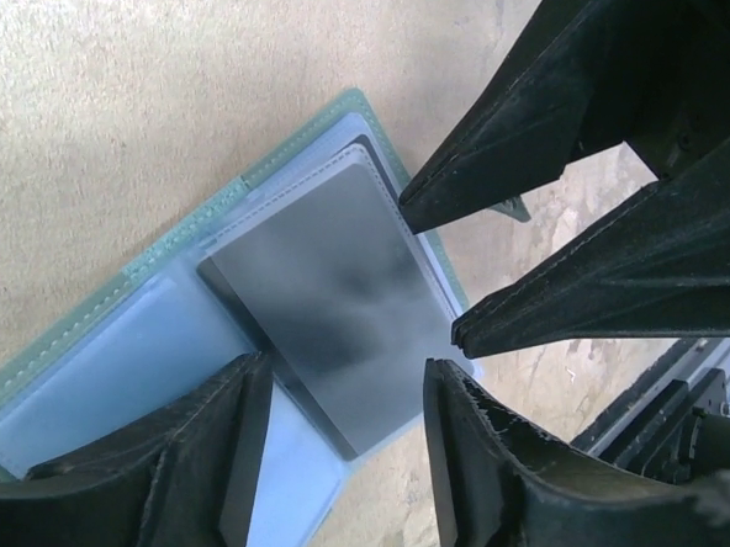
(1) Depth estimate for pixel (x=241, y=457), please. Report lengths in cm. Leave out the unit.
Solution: 11.2
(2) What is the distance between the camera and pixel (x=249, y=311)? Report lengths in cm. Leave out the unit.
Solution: 15.3
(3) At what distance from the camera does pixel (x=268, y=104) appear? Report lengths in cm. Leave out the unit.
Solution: 16.5
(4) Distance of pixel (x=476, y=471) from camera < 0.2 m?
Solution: Yes.
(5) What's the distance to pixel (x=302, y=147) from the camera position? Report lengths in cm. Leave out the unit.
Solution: 17.4
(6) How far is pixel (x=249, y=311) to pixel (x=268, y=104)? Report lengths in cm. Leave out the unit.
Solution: 6.4
